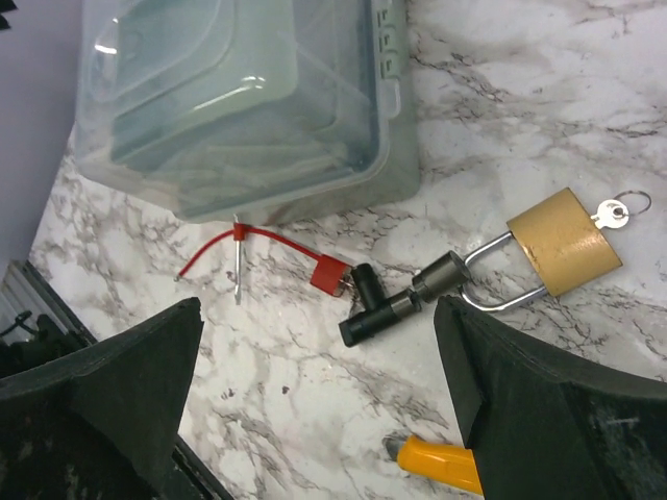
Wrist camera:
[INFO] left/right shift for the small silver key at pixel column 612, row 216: 0.205 m right
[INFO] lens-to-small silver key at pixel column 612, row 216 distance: 0.291 m
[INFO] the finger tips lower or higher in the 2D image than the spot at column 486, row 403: higher
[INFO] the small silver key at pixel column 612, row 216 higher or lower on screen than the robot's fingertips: higher
